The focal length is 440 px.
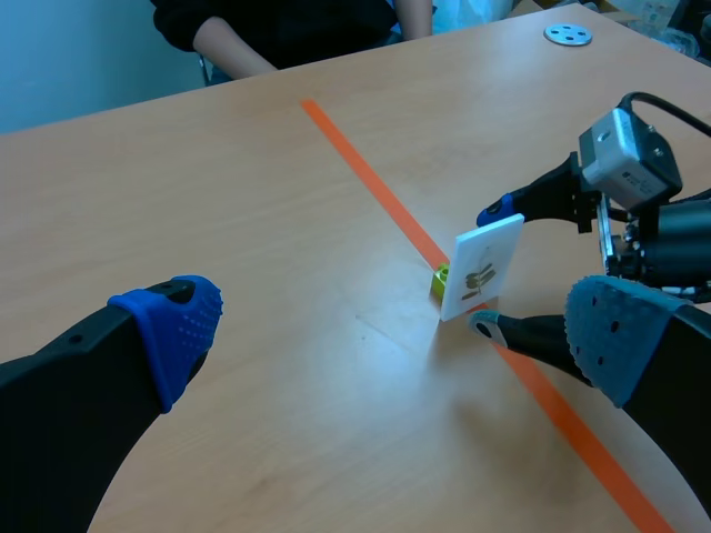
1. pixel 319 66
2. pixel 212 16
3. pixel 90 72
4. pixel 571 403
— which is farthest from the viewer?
pixel 90 72

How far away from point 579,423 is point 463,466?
94 millimetres

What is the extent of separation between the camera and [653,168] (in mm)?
231

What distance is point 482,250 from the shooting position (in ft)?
1.03

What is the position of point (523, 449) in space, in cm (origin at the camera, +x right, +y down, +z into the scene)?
(11.6, 12.3, 30.6)

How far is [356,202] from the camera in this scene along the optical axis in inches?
18.11

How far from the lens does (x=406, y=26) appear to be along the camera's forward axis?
0.95 meters

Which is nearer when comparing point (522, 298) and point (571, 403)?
point (571, 403)

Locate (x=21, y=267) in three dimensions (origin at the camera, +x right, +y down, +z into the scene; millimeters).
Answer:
(-313, -8, 400)

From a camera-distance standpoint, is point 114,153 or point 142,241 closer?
point 142,241

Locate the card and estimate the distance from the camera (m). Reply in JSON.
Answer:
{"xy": [484, 267], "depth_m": 0.335}

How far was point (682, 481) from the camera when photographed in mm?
294

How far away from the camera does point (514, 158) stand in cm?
51.2

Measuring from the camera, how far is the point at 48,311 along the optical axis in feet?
1.22

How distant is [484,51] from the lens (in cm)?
68.0

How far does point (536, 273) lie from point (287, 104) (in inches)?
15.02

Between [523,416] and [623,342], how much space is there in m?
0.26

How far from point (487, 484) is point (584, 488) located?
0.07 meters
